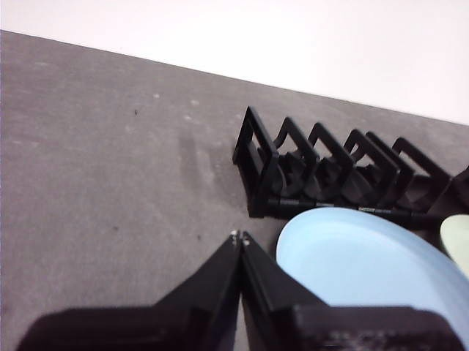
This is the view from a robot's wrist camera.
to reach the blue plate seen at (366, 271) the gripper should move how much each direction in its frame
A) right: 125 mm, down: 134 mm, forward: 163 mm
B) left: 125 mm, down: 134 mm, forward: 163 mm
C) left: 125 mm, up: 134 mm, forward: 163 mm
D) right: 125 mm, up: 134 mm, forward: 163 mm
A
